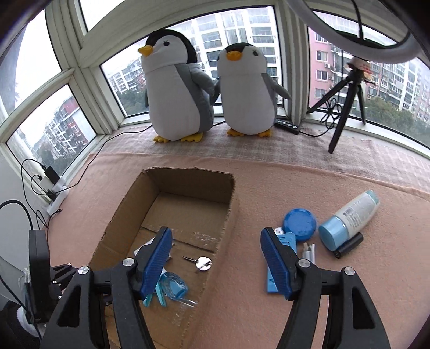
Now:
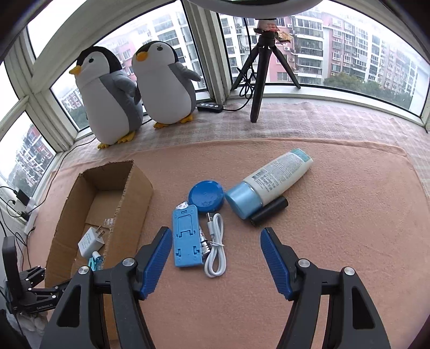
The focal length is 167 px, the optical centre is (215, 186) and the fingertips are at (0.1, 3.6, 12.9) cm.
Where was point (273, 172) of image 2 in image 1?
[358, 212]
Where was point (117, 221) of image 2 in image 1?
[221, 244]
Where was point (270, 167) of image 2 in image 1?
[355, 206]
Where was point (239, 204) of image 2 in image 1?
[334, 238]
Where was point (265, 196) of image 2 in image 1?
[351, 232]
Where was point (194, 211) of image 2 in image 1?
[293, 239]
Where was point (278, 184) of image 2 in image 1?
[360, 223]
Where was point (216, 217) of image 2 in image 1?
[313, 247]
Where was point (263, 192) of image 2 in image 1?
[351, 229]
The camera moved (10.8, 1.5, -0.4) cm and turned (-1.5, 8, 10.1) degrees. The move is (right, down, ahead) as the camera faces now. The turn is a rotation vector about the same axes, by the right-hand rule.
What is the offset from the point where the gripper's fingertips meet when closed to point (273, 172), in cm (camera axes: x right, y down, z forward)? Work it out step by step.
Same point in image 1: (358, 212)
Lens distortion: too large to triangulate
Estimated depth ≈ 20.5 cm
Right of the camera ≈ 7.5 cm
Down from the camera ≈ -1.8 cm
Offset = (right, down, depth) − fingertips = (7.5, -1.8, 20.5) − (0.1, 3.6, 12.9) = (7.4, -5.4, 7.6) cm
Is that point where the fingertips would close? no
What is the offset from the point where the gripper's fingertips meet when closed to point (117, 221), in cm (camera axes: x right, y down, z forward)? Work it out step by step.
Same point in image 1: (221, 244)
Lens distortion: too large to triangulate
Estimated depth ≈ 16.8 cm
Right of the camera ≈ -11.5 cm
Down from the camera ≈ 4.1 cm
Offset = (right, down, depth) − fingertips = (-11.5, 4.1, 16.8) − (0.1, 3.6, 12.9) = (-11.6, 0.5, 3.9) cm
Is that point where the fingertips would close? no
